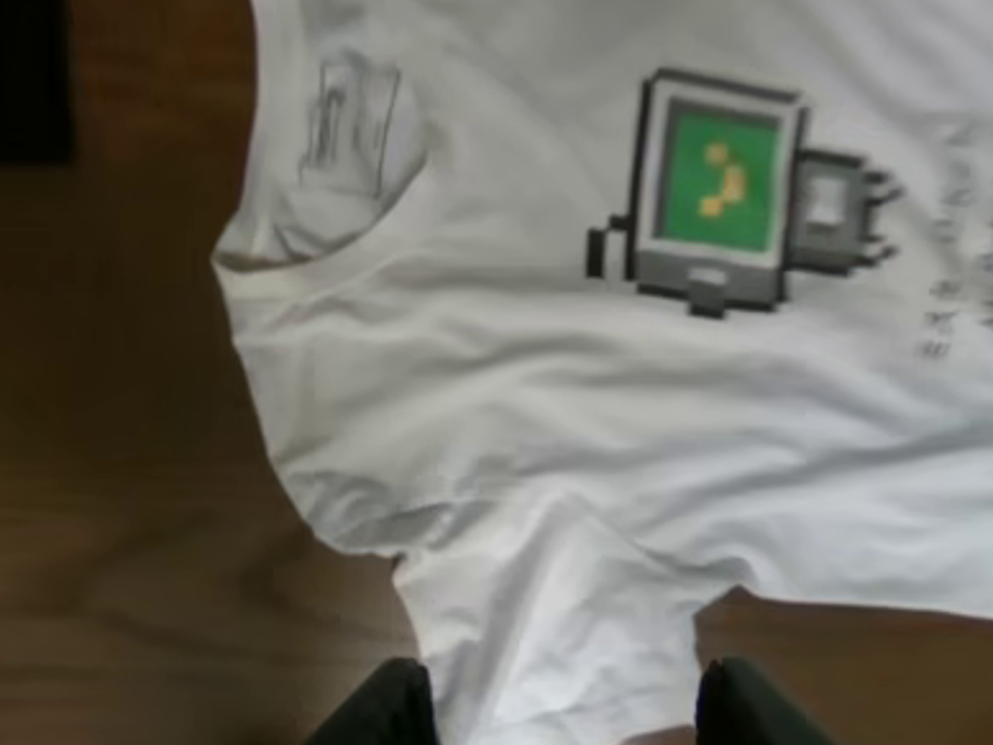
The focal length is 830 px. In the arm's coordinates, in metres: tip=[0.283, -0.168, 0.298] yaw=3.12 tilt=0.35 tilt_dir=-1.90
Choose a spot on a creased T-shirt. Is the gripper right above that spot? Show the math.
Creased T-shirt: at (802, 272)
Where the gripper would land: (491, 398)
Error right in the picture ≈ 0.147 m
Error up in the picture ≈ 0.061 m
Picture right, in the arm's axes = (cos(yaw), sin(yaw)) = (cos(3.12), sin(3.12)) = (-1.000, 0.022)
Picture up, in the arm's axes = (-sin(yaw), cos(yaw)) = (-0.022, -1.000)
Move = error right * picture right + error up * picture up = 0.147 * (-1.000, 0.022) + 0.061 * (-0.022, -1.000) = (-0.148, -0.058) m
New position = tip + move = (0.283, -0.168) + (-0.148, -0.058) = (0.135, -0.226) m
Length of the move = sqrt((-0.148)^2 + (-0.058)^2) = 0.159 m
Lined up (within 0.02 m)? 0.159 >= 0.02, so no
